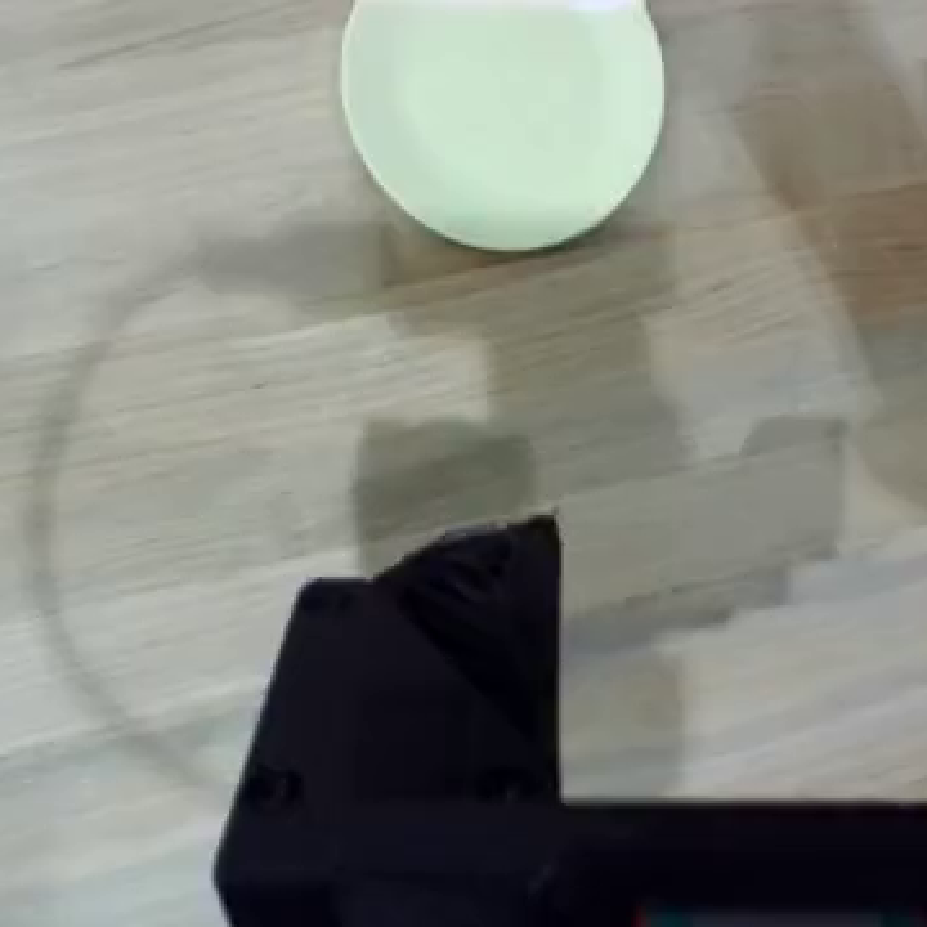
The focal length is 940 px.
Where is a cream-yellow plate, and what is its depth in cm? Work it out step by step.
Location: (500, 117)
Edge pixels: (346, 126), (660, 126)
Span in the image = 660 - 346 = 314 px
Actual span ~ 11.2 cm
Distance = focal length * actual span / span in the image = 940 * 11.2 / 314 = 33.5 cm
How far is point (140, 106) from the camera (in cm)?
32.3
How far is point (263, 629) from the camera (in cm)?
35.4
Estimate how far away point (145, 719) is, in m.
0.35
